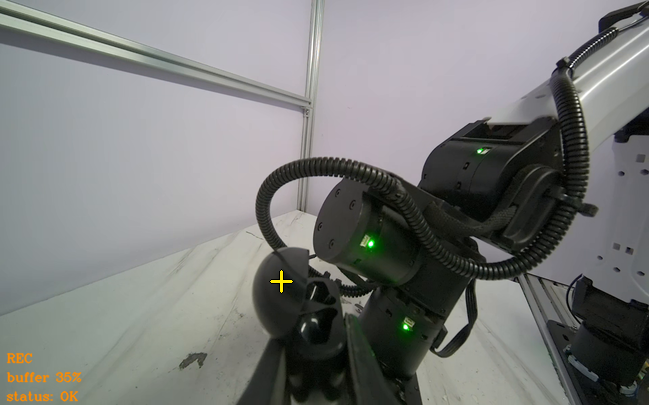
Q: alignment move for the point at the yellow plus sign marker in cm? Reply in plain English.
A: The offset is 1.3 cm to the left and 2.8 cm up.
